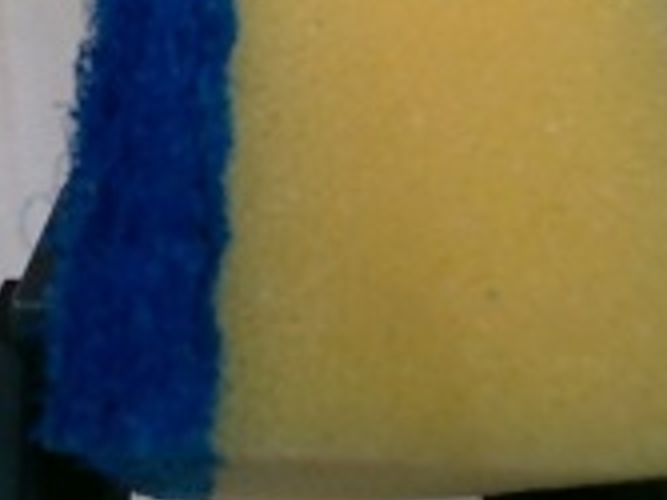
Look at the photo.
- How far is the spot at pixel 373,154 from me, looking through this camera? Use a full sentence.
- The spot at pixel 373,154 sits 6.3 centimetres from the camera.
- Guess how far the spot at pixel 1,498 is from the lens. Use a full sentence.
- In this image, the depth of the spot at pixel 1,498 is roughly 6.1 centimetres.
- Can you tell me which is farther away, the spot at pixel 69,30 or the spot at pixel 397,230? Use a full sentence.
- Of the spot at pixel 69,30 and the spot at pixel 397,230, the more remote from the camera is the spot at pixel 69,30.
